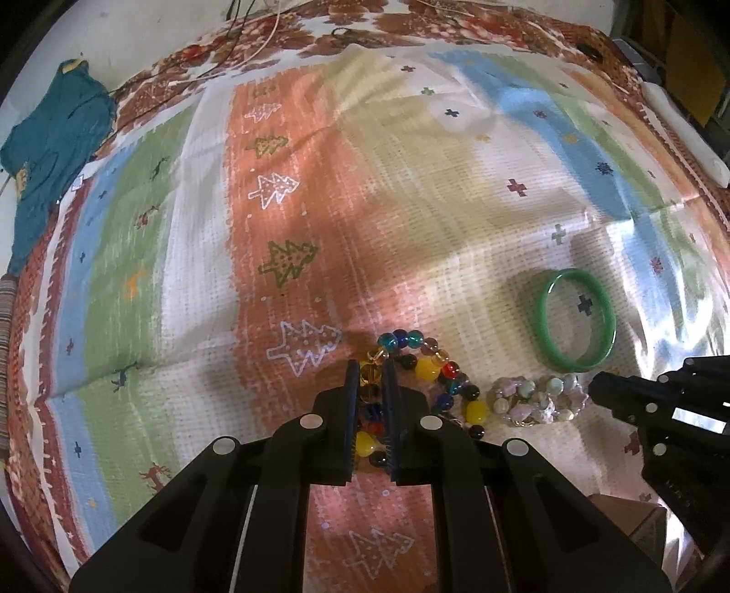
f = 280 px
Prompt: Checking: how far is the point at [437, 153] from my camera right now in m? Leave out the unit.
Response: 0.209

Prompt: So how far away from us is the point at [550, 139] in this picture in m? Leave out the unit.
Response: 0.224

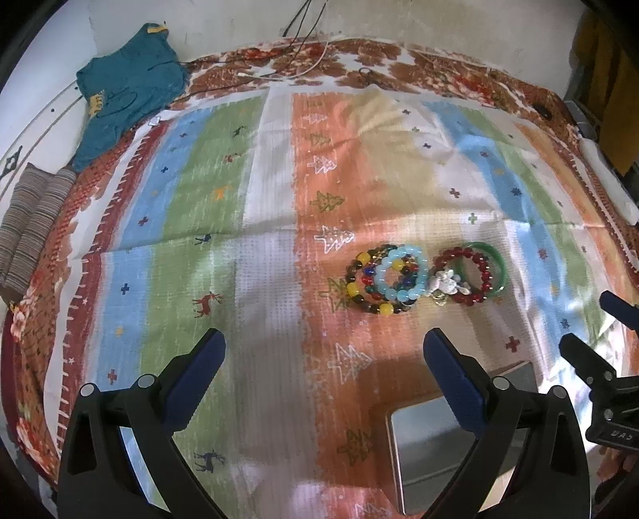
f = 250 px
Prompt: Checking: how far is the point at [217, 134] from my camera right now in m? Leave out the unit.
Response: 0.380

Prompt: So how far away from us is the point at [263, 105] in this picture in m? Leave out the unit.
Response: 0.423

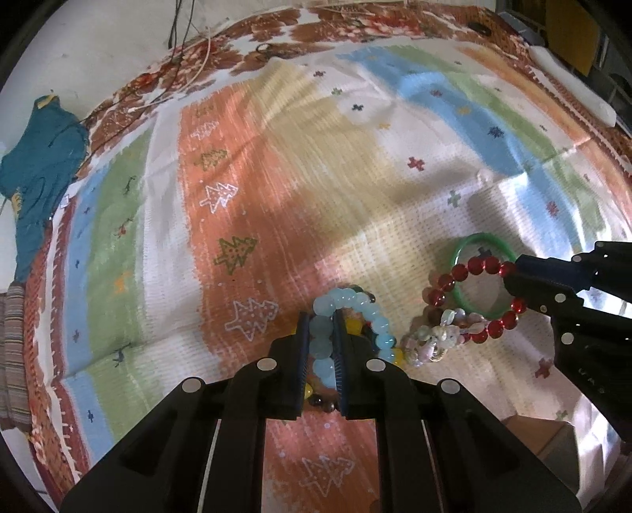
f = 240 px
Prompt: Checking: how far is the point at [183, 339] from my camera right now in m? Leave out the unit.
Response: 0.162

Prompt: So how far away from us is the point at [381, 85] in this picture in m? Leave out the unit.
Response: 0.277

